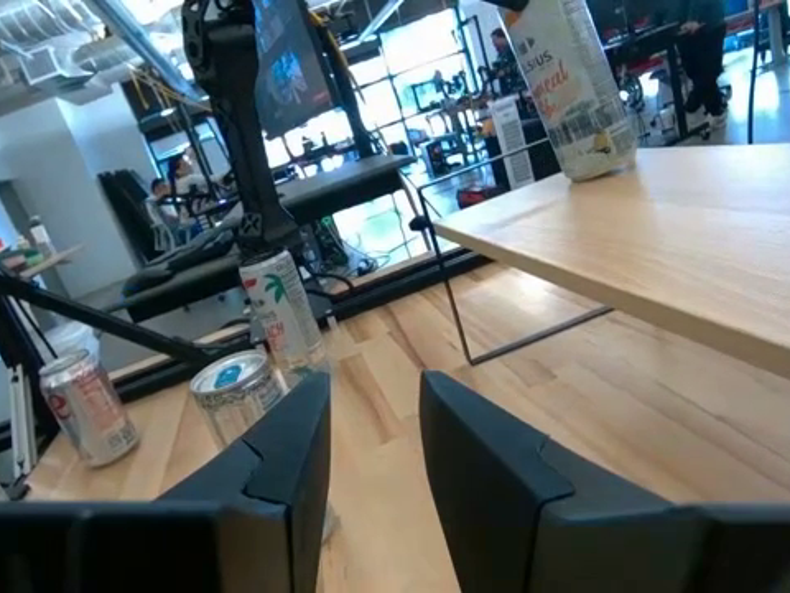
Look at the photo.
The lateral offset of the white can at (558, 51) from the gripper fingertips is 16 cm to the right.
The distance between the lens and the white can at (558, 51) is 40 cm.
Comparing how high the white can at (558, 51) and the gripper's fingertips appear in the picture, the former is higher.
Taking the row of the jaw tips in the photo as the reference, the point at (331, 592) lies below it.
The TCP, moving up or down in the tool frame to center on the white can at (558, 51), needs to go 9 cm up.
